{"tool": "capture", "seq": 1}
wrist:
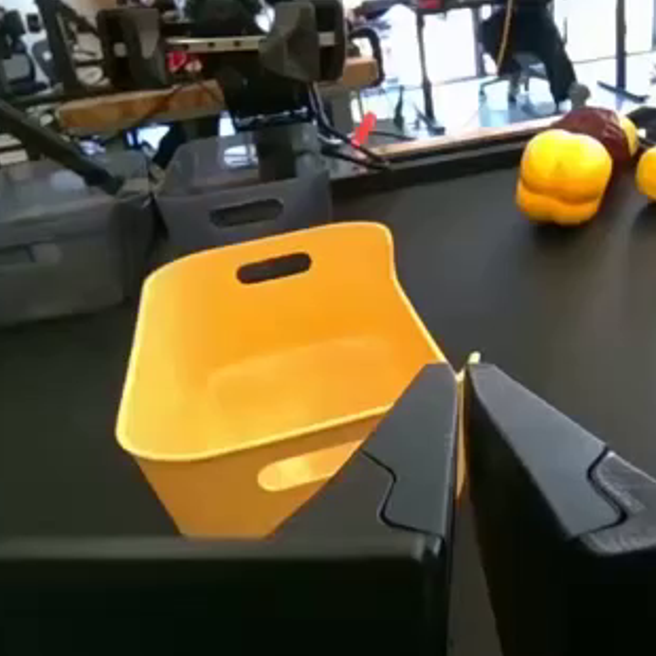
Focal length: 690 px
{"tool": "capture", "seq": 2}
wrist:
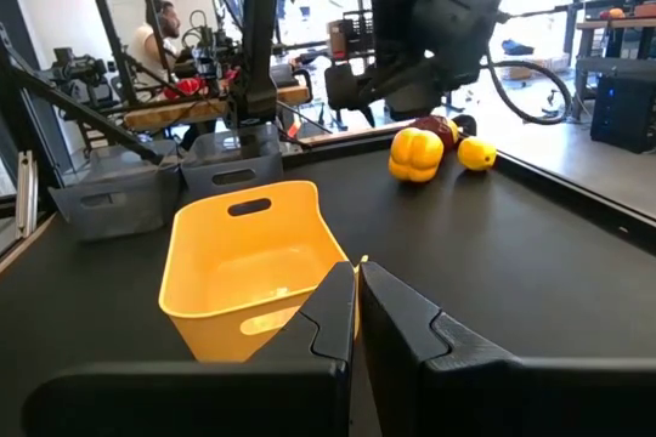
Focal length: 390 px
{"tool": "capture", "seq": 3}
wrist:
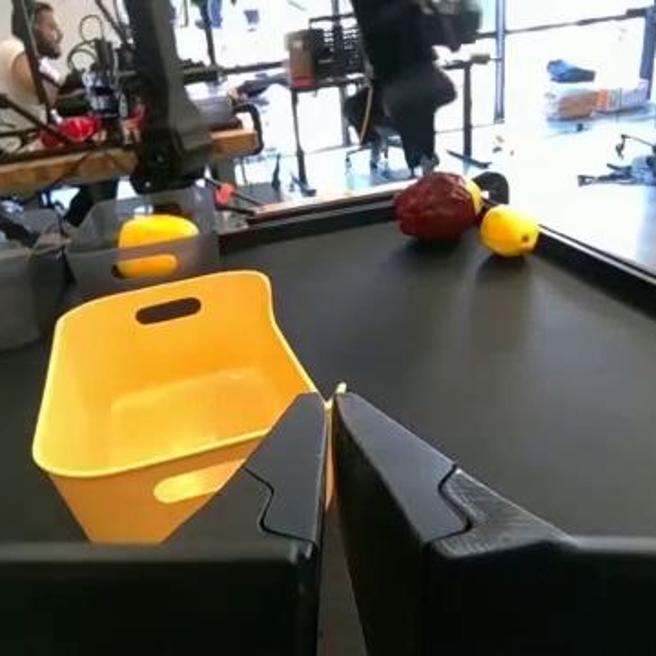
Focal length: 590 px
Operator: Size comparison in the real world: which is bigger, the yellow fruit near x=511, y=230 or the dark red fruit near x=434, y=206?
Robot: dark red fruit
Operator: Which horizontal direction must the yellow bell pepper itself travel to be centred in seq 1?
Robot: left
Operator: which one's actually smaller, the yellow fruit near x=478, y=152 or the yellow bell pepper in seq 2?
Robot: yellow fruit
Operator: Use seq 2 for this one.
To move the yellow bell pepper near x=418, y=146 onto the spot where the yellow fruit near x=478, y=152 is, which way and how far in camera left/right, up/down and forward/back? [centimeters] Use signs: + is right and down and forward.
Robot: (+9.2, +0.5, +2.0)
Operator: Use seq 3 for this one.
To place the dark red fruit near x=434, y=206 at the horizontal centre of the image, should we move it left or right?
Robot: left
